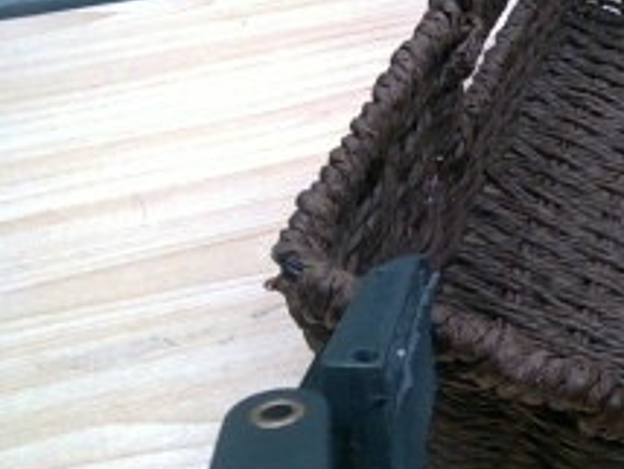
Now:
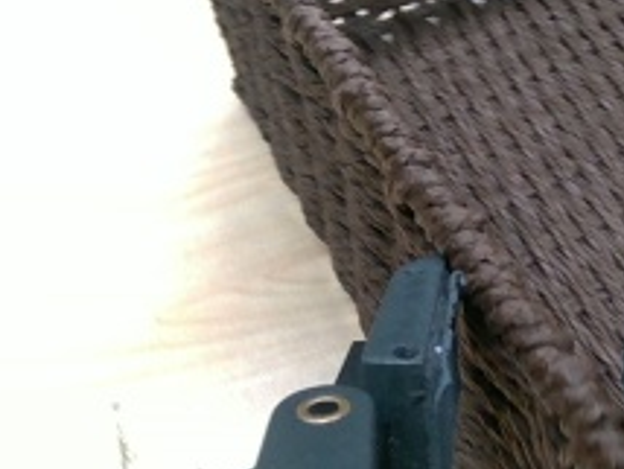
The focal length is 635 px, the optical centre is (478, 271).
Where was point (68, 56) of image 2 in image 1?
[293, 86]
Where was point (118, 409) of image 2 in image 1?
hidden
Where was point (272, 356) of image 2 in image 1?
hidden
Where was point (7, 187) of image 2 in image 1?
[243, 207]
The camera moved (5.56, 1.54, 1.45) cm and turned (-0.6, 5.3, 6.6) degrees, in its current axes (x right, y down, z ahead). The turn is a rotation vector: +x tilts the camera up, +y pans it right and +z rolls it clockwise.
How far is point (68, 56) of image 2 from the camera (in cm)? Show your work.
Same point in image 1: (293, 86)
Lens distortion: small
Corrected for the turn = (293, 86) rotated by (0.6, -5.3, -6.6) degrees = (205, 99)
Parallax in x = 205 − 68 = 137 px
Pixels from centre = 205 − 478 = -273 px
Depth = (focal length × move right − pixels from centre × move ahead) / parallax = (635 × 5.56 − (-273) × 1.45) / 137 = (3530.6 − (-395.85)) / 137 = 3926.45 / 137 = 28.7 cm
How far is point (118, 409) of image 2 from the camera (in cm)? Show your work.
Same point in image 1: hidden, so can't triangulate
Estimated depth ≈ 20.2 cm
